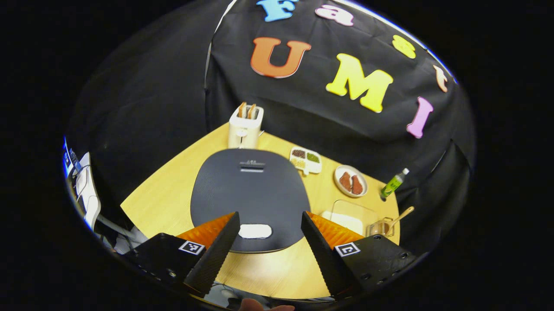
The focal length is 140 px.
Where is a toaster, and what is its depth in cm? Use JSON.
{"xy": [245, 125], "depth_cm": 48.7}
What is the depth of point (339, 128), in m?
0.731
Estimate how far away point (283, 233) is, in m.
0.182
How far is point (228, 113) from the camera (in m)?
0.892
